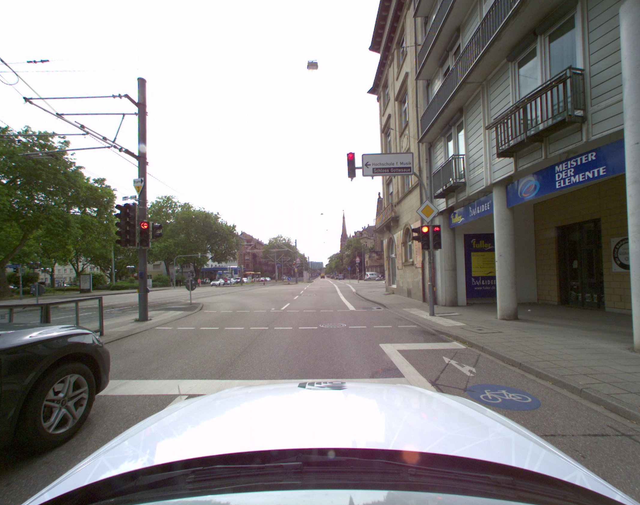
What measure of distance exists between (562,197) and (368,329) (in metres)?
9.20

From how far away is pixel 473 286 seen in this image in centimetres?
1222

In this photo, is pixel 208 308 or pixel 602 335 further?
pixel 208 308

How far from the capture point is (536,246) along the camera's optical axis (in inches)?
480

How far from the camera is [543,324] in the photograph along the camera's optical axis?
7228mm

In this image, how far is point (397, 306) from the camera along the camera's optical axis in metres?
12.7

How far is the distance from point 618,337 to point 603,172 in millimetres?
3220

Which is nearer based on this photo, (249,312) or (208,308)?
(249,312)

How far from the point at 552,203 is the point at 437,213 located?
4070 millimetres

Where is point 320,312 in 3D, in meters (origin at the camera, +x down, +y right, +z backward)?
(2.35, 0.00, -11.40)

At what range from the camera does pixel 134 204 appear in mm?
9069

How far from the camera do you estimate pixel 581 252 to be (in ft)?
39.9

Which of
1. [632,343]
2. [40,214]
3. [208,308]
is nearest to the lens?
[632,343]

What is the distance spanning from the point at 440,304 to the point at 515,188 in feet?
18.8

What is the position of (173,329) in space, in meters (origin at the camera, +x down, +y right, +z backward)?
(2.09, -4.05, -7.88)

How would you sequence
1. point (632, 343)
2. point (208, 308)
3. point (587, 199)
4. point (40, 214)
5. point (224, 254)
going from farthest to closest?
point (224, 254)
point (40, 214)
point (208, 308)
point (587, 199)
point (632, 343)

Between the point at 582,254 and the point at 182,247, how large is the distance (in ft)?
231

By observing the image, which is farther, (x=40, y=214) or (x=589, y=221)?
(x=40, y=214)

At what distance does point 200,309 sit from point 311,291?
14603mm

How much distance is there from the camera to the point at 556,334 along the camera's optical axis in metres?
6.11

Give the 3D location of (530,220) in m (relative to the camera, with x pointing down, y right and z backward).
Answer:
(-1.28, 8.72, -12.33)

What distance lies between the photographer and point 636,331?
476 centimetres

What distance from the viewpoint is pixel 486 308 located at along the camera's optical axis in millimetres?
10789
